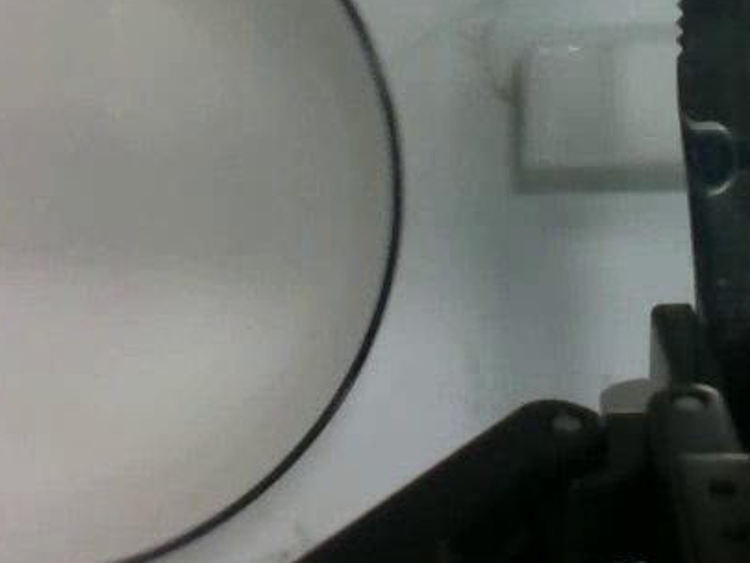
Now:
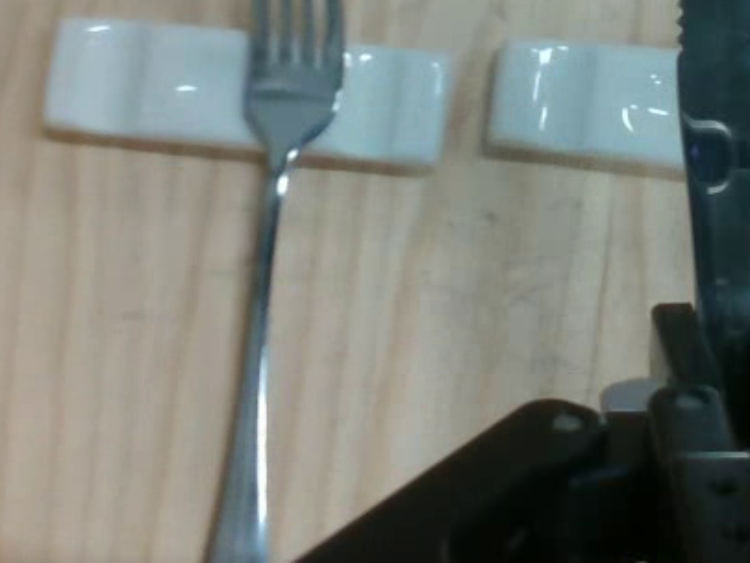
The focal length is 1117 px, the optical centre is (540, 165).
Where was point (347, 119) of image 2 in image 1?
out of view
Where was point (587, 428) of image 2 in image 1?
on the gripper
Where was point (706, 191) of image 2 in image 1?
moved
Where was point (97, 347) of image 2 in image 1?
out of view
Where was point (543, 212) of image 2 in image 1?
out of view
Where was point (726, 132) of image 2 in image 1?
moved
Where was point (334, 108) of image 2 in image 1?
out of view
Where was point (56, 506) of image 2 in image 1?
out of view
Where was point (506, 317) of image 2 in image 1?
out of view
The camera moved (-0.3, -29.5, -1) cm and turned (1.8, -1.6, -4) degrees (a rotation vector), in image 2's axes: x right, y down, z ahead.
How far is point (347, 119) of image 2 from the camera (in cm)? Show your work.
In image 1: out of view, so can't triangulate
Estimated depth ≈ 31.9 cm
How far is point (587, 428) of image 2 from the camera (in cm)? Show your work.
In image 1: it moves with the camera, so can't triangulate
Estimated depth ≈ 13.4 cm
